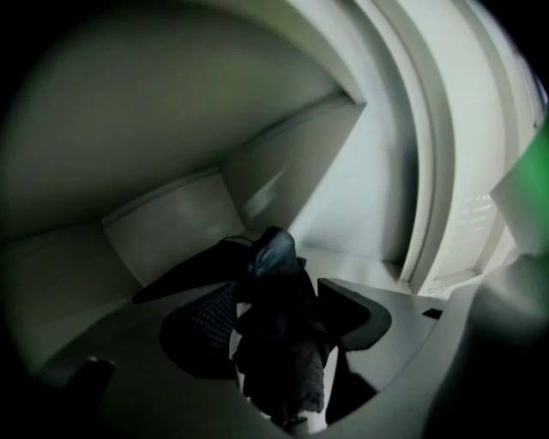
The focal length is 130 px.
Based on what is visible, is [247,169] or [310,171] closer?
[310,171]

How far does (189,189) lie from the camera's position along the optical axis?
262mm

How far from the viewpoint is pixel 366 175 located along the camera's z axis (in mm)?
114

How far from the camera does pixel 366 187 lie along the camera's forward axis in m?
0.120

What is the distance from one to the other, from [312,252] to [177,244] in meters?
0.275

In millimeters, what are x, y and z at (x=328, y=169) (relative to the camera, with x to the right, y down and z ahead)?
(62, -58, 138)

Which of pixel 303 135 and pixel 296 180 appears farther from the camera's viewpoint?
pixel 296 180

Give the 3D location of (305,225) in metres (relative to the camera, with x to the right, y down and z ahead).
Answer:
(0.048, 0.009, 0.202)

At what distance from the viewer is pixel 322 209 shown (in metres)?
0.170

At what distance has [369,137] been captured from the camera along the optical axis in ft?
0.311

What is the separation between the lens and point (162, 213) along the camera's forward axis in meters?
0.222

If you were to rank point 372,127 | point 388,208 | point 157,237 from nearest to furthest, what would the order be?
point 372,127
point 388,208
point 157,237

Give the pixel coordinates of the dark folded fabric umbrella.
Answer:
(283, 352)

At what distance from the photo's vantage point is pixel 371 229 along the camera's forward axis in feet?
0.455

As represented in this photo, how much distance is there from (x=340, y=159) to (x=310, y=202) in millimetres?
71

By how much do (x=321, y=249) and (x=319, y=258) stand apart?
0.055 feet

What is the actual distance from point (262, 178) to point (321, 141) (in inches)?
4.58

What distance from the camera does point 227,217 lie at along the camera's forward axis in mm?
318
